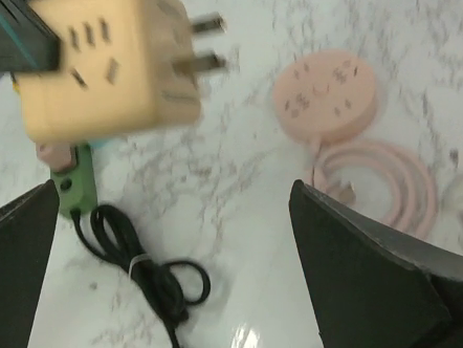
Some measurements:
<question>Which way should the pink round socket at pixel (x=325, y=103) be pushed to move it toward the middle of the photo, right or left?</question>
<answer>left</answer>
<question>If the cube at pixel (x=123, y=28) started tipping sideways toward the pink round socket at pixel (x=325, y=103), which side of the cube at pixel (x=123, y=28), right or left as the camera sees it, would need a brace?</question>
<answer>right</answer>
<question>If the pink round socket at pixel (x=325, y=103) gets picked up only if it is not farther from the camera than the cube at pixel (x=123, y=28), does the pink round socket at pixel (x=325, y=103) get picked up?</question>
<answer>no</answer>
